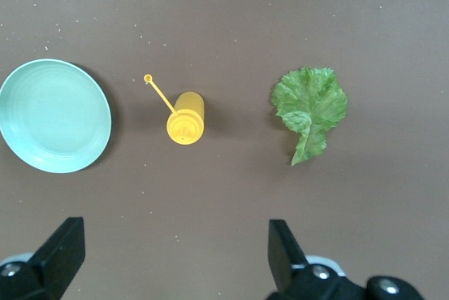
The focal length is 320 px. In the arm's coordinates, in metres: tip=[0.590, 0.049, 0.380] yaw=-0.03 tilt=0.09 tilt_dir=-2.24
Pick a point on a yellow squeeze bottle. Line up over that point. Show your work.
Yellow squeeze bottle: pixel (183, 119)
Where the gripper would land: (199, 124)
Gap right in the image ≈ -0.019 m
Gap up in the image ≈ 0.006 m
Image right, in the arm's axes = (cos(yaw), sin(yaw)) = (cos(-0.03), sin(-0.03)) = (1.000, -0.030)
Image up, in the arm's axes = (-sin(yaw), cos(yaw)) = (0.030, 1.000)
Move = gap right * image right + gap up * image up = -0.019 * (1.000, -0.030) + 0.006 * (0.030, 1.000) = (-0.019, 0.007) m
New position = tip + move = (0.590, 0.049) + (-0.019, 0.007) = (0.571, 0.056) m
Length of the move = sqrt((-0.019)^2 + 0.007^2) = 0.02025 m
Already lined up (within 0.02 m)? 0.02025 >= 0.02, so no
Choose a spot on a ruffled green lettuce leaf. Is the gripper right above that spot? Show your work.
Ruffled green lettuce leaf: pixel (309, 110)
Where the gripper would land: (199, 124)
Gap right in the image ≈ 0.177 m
Gap up in the image ≈ -0.008 m, after correcting for the viewing angle (in raw pixels, the point is above the landing spot)
Image right, in the arm's axes = (cos(yaw), sin(yaw)) = (cos(-0.03), sin(-0.03)) = (1.000, -0.030)
Image up, in the arm's axes = (-sin(yaw), cos(yaw)) = (0.030, 1.000)
Move = gap right * image right + gap up * image up = 0.177 * (1.000, -0.030) + (-0.008) * (0.030, 1.000) = (0.177, -0.013) m
New position = tip + move = (0.590, 0.049) + (0.177, -0.013) = (0.767, 0.036) m
Length of the move = sqrt(0.177^2 + (-0.013)^2) = 0.177 m
Lined up (within 0.02 m)? 0.177 >= 0.02, so no
